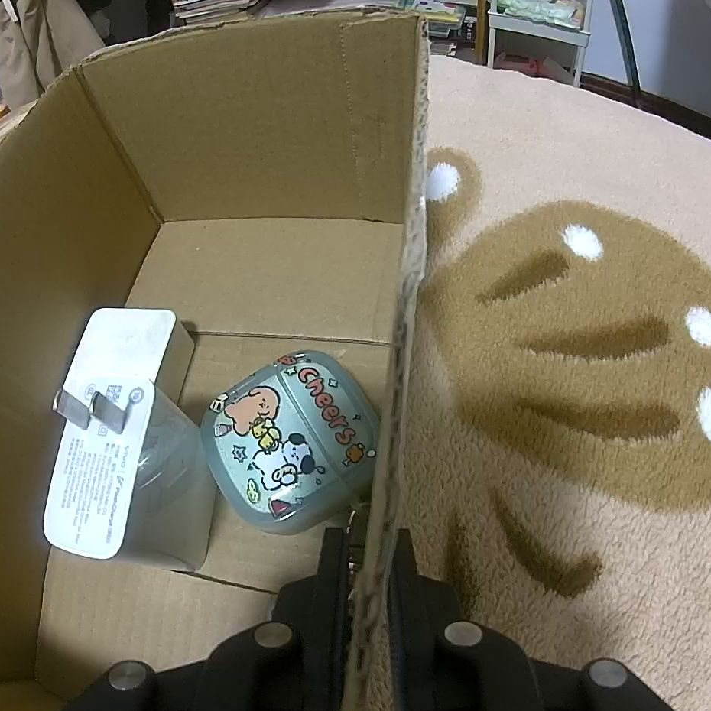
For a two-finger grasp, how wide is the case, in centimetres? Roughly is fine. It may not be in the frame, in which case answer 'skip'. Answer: roughly 6 cm
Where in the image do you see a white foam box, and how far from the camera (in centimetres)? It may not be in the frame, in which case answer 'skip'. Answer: skip
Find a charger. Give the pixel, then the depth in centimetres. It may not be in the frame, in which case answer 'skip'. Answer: 108,442, 11 cm
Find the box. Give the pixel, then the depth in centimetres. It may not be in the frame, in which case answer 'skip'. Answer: 243,136, 17 cm
